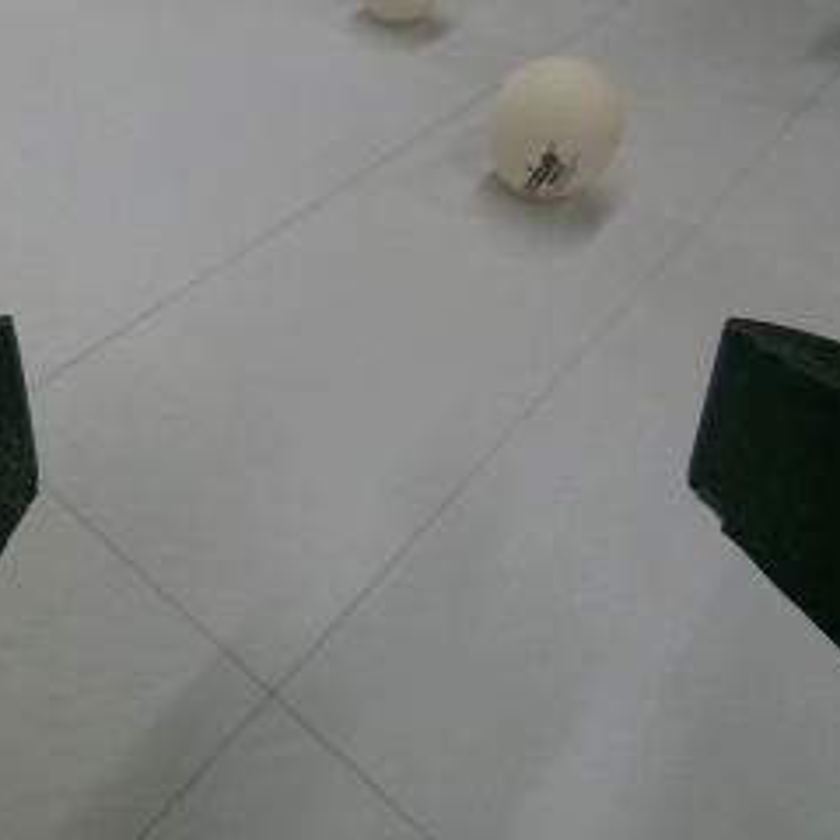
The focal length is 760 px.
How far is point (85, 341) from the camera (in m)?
0.19
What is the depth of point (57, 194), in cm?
22.9
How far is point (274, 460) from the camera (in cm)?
16.8
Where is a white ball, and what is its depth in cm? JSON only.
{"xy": [558, 110], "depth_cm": 21.2}
